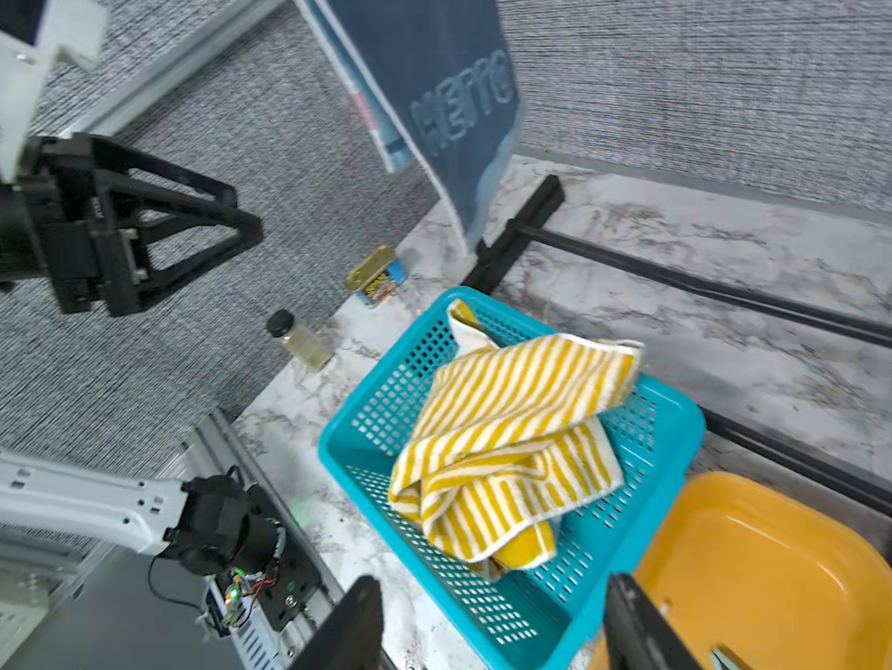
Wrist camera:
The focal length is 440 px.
> Suppose a half-photo thumbnail must include the orange tray @ (766,582). Which half, right or left, should it show?
a: right b: left
a
> Would turning the camera to the left make the orange tray @ (766,582) drift toward the edge of the frame?
a: yes b: no
a
